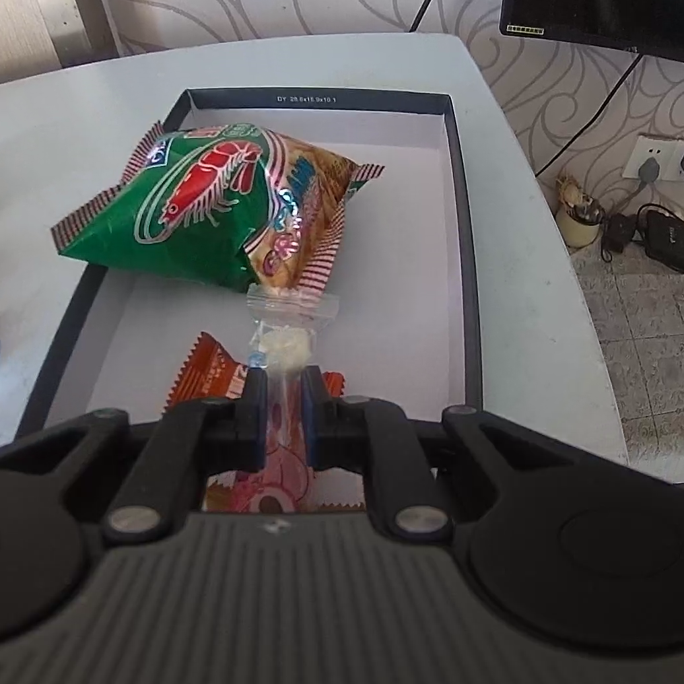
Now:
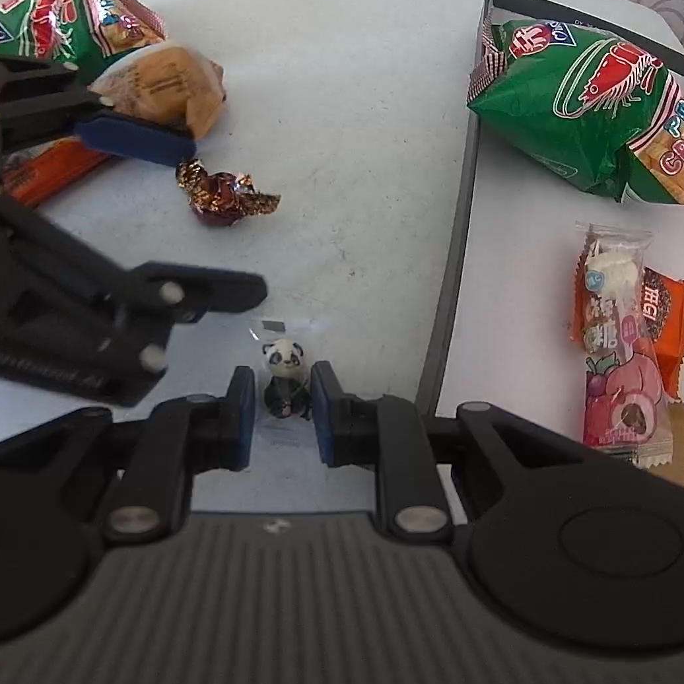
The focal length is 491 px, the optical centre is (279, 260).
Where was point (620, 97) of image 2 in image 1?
[209, 206]
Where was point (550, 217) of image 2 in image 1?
[200, 324]
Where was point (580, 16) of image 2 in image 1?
[286, 93]
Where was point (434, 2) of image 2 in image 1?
hidden
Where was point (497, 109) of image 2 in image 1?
[86, 252]
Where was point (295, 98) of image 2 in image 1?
[24, 246]
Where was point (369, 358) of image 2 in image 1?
hidden
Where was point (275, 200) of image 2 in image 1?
out of view
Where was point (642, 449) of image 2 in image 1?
hidden
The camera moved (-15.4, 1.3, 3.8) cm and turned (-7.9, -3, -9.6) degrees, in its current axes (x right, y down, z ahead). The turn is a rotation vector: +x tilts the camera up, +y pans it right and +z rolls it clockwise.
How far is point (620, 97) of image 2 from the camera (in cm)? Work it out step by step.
Same point in image 1: (209, 206)
Lens distortion: too large to triangulate
Depth ≈ 15.6 cm
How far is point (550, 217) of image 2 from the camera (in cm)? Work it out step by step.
Same point in image 1: (200, 324)
Lens distortion: too large to triangulate
Depth ≈ 20.2 cm
